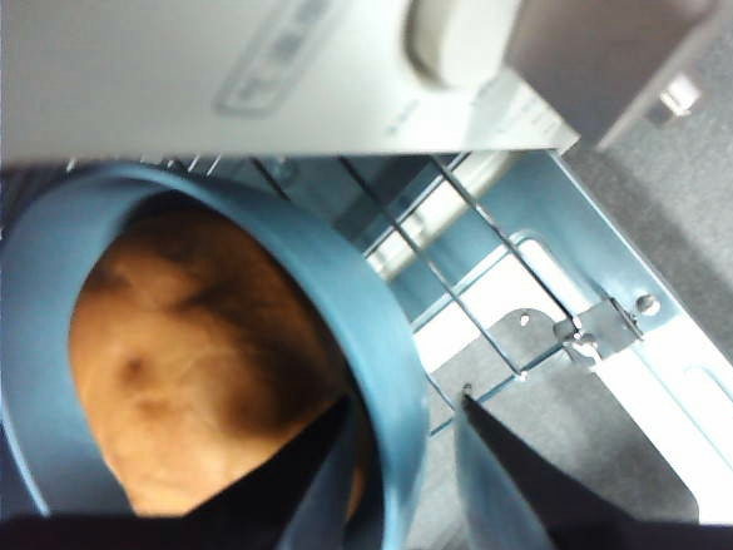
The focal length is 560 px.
Along the viewing direction, how far away is the blue bowl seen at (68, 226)? I need it in centimeters. Answer in JSON.
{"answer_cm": 13.7}
How much should the hand move in the plane perpendicular to the gripper's axis to point right at the blue bowl? I need it in centimeters. Answer in JSON. Count right and up as positive.
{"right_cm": -8.2, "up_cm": 3.9}
